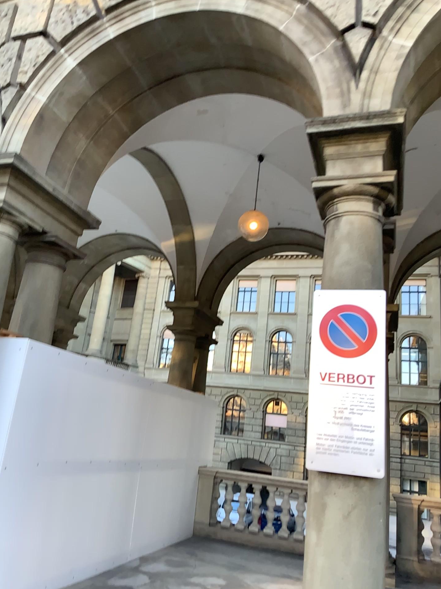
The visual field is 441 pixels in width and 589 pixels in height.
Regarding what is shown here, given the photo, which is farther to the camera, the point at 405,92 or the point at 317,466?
the point at 405,92

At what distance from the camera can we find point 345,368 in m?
2.75

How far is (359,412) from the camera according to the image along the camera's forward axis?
266 cm

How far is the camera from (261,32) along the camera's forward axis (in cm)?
394

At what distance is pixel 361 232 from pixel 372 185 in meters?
0.30

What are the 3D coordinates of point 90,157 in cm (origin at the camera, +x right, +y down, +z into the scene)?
(-132, -139, 498)

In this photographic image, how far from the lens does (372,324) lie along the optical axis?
2.75 m

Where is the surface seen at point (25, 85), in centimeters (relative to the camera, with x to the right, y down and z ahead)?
(-175, -187, 437)

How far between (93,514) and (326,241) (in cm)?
366

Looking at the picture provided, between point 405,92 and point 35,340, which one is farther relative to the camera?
point 35,340

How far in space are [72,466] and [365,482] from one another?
3073 millimetres

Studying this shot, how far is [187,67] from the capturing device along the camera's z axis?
4.68m

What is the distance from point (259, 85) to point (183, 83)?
77 cm

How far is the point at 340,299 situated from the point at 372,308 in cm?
19

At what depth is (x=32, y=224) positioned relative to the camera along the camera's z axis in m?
4.40

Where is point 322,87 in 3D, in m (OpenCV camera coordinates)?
(0.70, -1.42, 3.36)

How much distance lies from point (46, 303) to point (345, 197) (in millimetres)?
3001

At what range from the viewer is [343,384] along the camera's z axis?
273cm

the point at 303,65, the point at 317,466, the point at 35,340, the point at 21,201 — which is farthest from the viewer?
the point at 35,340

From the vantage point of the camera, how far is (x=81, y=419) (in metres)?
4.85

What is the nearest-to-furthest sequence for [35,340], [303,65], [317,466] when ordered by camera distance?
[317,466]
[303,65]
[35,340]

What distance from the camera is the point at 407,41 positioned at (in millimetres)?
3288
